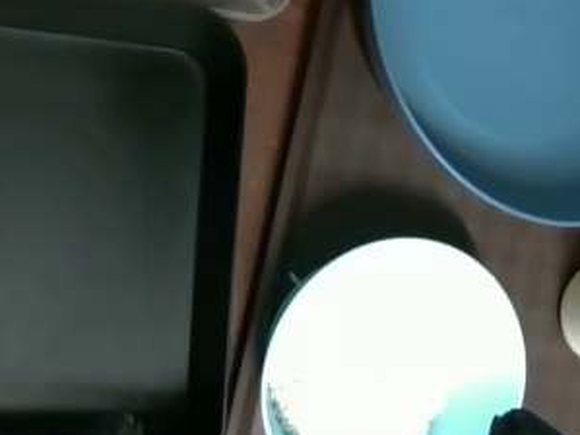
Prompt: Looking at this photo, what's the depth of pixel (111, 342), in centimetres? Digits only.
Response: 27.4

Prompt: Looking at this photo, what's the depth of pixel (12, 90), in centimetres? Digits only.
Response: 26.0

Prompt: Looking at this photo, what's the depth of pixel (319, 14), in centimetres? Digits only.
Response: 29.5

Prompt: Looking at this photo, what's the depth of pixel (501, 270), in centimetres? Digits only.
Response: 32.7

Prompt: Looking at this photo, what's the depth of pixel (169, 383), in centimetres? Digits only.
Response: 28.2

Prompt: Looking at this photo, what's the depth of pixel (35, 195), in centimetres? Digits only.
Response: 26.4

